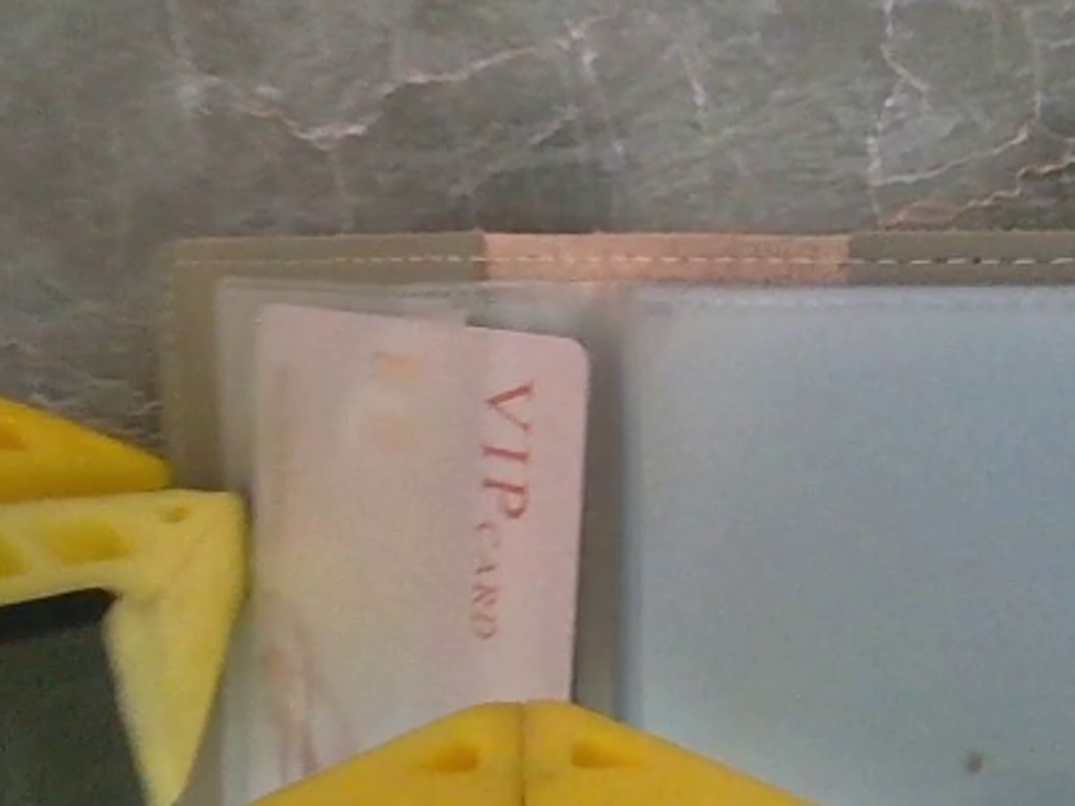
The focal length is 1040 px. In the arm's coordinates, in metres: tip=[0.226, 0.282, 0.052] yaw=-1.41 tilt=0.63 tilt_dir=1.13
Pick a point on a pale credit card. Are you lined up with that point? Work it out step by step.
Pale credit card: pixel (421, 501)
Going straight down, the gripper lands at: (654, 653)
Gap right in the picture ≈ -0.031 m
Gap up in the picture ≈ 0.014 m
Picture right, in the arm's axes = (cos(yaw), sin(yaw)) = (cos(-1.41), sin(-1.41)) = (0.160, -0.987)
Picture up, in the arm's axes = (-sin(yaw), cos(yaw)) = (0.987, 0.160)
Move = gap right × picture right + gap up × picture up = -0.031 × (0.160, -0.987) + 0.014 × (0.987, 0.160) = (0.009, 0.033) m
New position = tip + move = (0.226, 0.282) + (0.009, 0.033) = (0.235, 0.315) m
Distance to move = √(0.009² + 0.033²) = 0.034 m
Lined up (within 0.02 m)? 0.034 ≥ 0.02, so no
